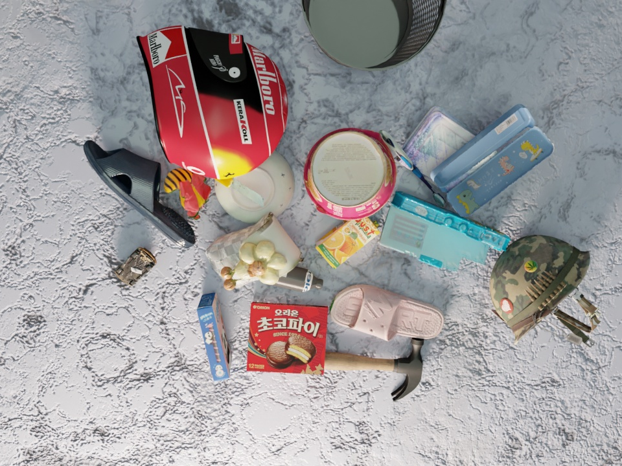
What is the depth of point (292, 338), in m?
1.169
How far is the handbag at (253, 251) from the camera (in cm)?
110.5
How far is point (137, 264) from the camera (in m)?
1.121
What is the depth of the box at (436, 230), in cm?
115.6
